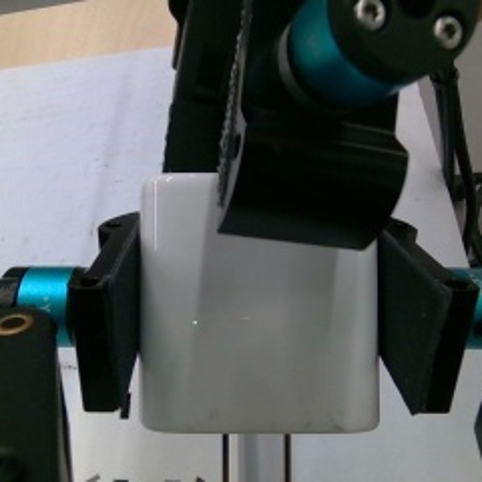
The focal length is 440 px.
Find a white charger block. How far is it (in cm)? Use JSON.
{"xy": [262, 358], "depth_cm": 7.5}
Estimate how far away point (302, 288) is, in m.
0.076
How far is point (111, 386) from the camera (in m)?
0.068
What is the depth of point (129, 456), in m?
0.207
